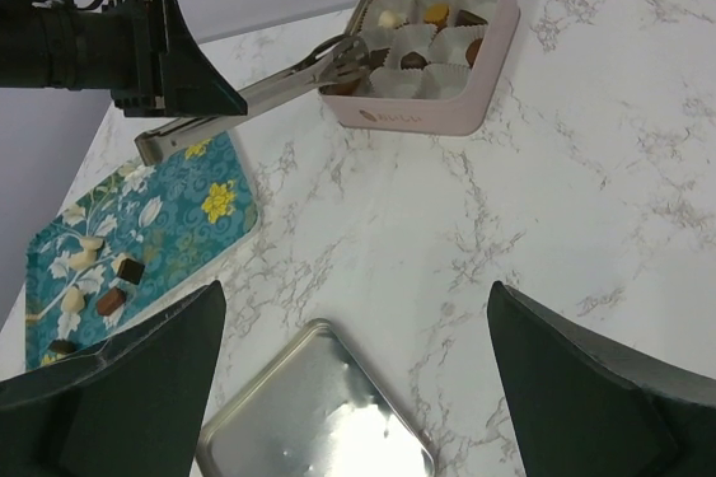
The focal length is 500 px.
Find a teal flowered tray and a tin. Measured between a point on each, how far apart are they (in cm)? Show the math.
Teal flowered tray: at (145, 228), depth ≈ 66.9 cm
Tin: at (394, 116), depth ≈ 52.9 cm
Difference in the image plane ≈ 34.8 cm
Depth difference = 66.9 - 52.9 = 14.0 cm
Distance = √(difference in the image plane² + depth difference²) = √(34.8² + 14.0²) = 37.5 cm
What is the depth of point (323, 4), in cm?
74.4
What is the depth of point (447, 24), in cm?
56.6
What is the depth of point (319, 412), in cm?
44.9
